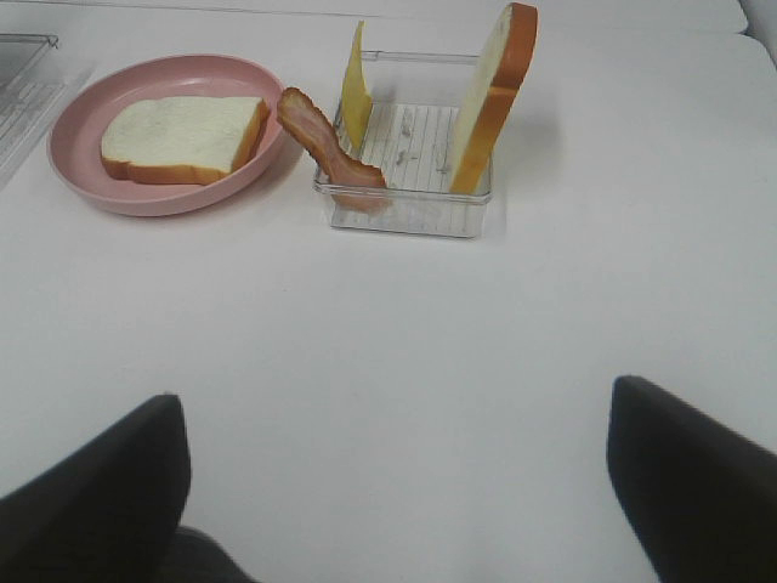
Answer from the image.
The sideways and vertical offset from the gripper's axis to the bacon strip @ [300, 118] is 2.2 inches left and 0.7 inches up.
